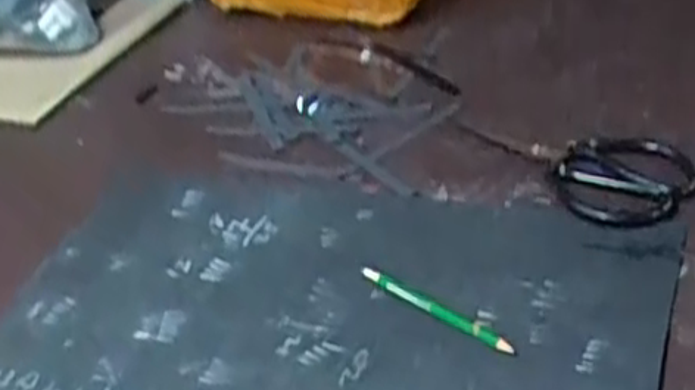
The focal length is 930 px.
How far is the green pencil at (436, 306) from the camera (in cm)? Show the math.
Opposite edges: (361, 269), (515, 351)
Actual span across the view: about 12.0 cm
Apparent span = sqrt((515 - 361)^2 + (351 - 269)^2) = 174 px
Distance = focal length * actual span / apparent span = 930 * 12.0 / 174 = 64.1 cm
